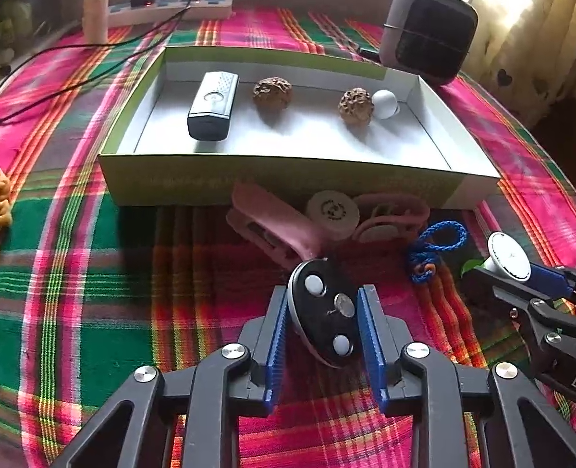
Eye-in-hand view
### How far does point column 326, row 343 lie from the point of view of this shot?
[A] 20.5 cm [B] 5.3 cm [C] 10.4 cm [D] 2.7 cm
C

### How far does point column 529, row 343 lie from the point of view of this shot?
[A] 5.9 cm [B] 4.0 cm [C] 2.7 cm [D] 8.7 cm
D

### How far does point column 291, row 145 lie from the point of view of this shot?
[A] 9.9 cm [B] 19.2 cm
B

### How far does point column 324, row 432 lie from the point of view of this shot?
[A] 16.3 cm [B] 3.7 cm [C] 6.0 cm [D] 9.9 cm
D

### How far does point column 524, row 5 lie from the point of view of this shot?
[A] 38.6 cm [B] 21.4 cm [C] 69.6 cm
A

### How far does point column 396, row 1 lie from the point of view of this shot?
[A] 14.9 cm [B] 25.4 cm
B

